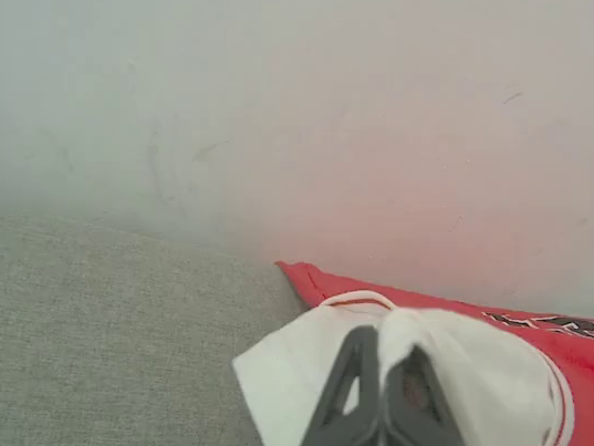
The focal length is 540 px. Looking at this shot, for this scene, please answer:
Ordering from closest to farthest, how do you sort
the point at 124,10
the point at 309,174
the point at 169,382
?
the point at 169,382, the point at 124,10, the point at 309,174

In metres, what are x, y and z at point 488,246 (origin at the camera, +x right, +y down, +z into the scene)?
(0.188, 0.023, 0.522)

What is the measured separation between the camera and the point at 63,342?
0.268 metres

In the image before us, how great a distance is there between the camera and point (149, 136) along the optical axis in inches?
17.03

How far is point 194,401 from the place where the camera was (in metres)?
0.262

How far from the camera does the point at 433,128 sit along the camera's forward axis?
0.430 meters

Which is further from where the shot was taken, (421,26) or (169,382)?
(421,26)

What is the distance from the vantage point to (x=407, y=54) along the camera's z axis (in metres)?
0.389

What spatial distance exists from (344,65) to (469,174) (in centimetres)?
14.8

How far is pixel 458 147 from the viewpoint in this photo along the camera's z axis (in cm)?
44.2

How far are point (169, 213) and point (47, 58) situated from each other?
0.144m

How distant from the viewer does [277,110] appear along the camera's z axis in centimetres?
41.9

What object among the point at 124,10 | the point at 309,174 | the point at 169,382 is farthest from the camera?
the point at 309,174

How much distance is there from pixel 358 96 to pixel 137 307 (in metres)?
0.218

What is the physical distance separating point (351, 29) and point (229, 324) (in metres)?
0.212

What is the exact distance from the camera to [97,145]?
43.7cm

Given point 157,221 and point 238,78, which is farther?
point 157,221

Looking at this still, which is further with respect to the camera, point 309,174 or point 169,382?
point 309,174

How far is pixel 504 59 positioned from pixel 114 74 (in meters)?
0.272

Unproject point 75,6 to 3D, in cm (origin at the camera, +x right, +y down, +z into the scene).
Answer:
(-13.3, -13.1, 36.9)

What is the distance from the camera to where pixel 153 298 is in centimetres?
30.8

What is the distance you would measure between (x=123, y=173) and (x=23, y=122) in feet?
0.236

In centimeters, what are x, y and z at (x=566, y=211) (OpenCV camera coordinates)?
(25.7, -1.1, 49.3)
